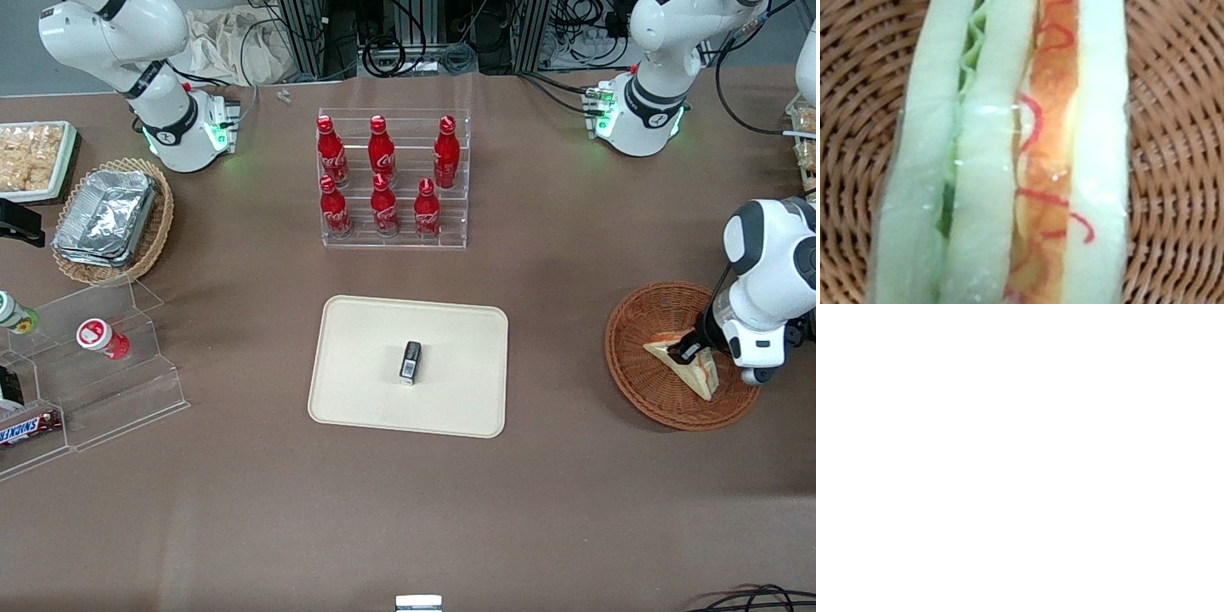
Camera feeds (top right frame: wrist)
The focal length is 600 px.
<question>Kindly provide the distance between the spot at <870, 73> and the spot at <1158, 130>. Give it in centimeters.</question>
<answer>9.7cm</answer>
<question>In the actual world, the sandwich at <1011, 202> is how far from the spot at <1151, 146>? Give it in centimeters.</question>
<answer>9.3cm</answer>
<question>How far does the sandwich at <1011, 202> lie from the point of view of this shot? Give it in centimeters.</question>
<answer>12.1cm</answer>
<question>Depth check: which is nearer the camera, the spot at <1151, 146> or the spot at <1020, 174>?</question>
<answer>the spot at <1020, 174></answer>
